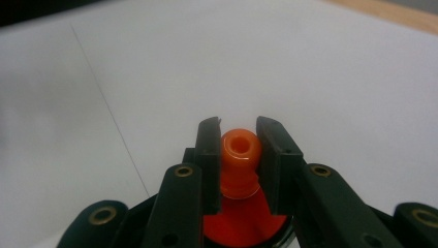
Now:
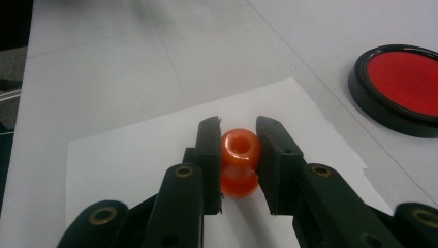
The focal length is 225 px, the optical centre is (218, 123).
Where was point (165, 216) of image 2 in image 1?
on the gripper
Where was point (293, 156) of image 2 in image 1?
on the gripper
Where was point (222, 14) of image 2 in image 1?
[69, 117]
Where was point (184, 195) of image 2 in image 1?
on the gripper
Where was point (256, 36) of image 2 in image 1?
[96, 142]
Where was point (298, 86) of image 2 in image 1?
hidden
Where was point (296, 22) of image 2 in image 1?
[147, 113]
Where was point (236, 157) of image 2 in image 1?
moved
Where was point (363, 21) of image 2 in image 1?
[217, 99]
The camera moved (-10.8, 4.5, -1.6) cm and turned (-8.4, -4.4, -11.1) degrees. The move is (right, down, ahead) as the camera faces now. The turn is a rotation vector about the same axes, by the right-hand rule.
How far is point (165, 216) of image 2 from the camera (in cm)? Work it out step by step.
Same point in image 1: it moves with the camera, so can't triangulate
Estimated depth ~ 4.8 cm
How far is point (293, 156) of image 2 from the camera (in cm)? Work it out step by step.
Same point in image 1: it moves with the camera, so can't triangulate
Estimated depth ~ 6.9 cm
